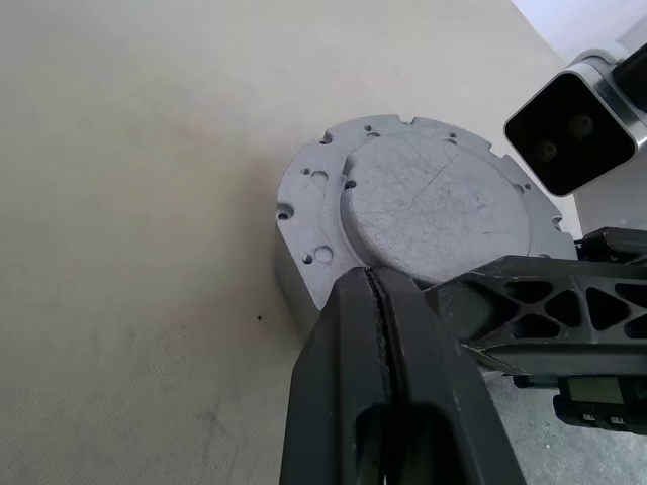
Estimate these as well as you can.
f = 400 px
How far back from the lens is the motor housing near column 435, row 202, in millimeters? 122
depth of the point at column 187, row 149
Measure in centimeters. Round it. 15
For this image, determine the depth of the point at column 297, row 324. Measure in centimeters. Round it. 13
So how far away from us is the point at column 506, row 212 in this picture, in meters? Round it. 0.13
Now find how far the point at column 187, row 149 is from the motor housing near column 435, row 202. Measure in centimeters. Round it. 9
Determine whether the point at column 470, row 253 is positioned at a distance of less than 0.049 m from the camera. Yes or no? No.
